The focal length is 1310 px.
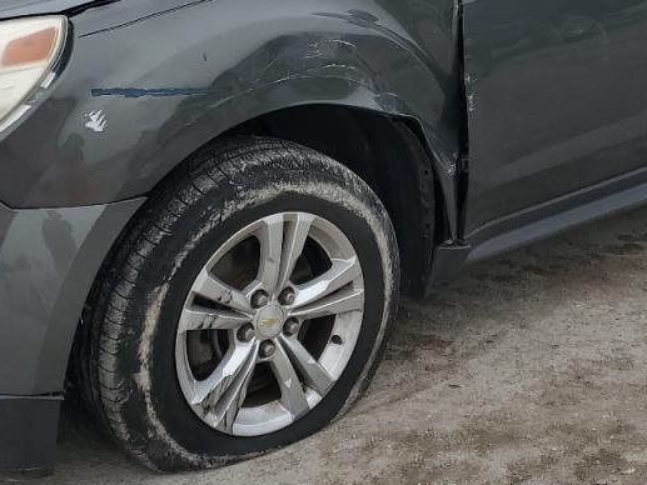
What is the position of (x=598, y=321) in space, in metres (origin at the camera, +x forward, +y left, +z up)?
(3.92, -0.82, -0.23)

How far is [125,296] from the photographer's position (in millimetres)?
2800

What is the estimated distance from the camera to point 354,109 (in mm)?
3164

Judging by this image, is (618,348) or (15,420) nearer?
(15,420)

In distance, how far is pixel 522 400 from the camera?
11.3 feet

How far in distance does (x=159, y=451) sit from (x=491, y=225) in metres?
1.11

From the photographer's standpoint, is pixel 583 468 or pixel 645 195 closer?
pixel 583 468

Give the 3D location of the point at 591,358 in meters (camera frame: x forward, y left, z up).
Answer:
(3.68, -0.75, -0.32)

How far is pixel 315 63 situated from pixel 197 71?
0.32m

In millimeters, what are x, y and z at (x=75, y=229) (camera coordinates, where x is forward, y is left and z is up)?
(2692, 506, 29)

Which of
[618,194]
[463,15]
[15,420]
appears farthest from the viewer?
[618,194]

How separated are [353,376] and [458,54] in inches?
33.7

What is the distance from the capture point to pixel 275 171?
2958 mm

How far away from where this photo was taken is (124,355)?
9.33ft

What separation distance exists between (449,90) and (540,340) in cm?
88

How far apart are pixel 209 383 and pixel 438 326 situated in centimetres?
108

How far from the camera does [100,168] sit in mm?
2691

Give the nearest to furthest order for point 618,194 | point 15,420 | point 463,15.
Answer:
point 15,420 → point 463,15 → point 618,194

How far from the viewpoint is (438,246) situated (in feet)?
11.4

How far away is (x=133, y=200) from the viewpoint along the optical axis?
2758 mm

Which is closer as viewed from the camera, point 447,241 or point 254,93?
point 254,93

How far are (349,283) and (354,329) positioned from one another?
0.13 m

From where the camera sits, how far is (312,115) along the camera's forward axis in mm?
3216
